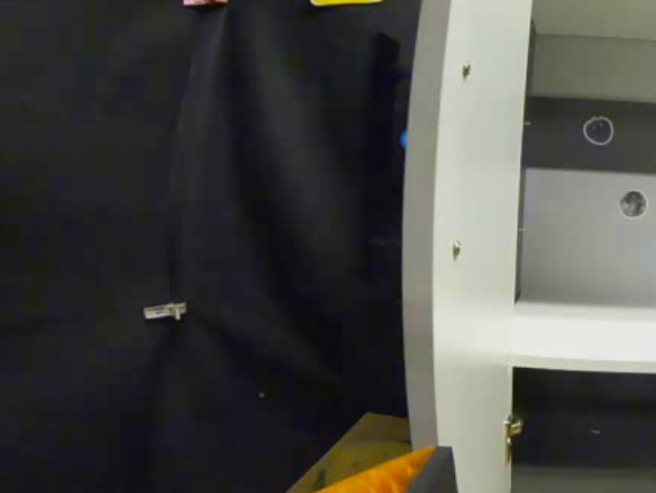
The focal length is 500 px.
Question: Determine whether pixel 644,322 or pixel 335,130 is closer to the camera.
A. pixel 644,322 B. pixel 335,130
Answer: A

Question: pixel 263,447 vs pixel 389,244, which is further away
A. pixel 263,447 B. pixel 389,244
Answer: A

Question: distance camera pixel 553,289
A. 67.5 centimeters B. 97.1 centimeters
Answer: A

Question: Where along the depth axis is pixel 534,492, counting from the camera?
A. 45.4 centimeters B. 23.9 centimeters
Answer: A

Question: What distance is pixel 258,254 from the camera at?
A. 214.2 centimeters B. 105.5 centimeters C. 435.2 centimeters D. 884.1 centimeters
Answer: B

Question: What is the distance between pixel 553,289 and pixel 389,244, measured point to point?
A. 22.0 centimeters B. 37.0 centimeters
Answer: B

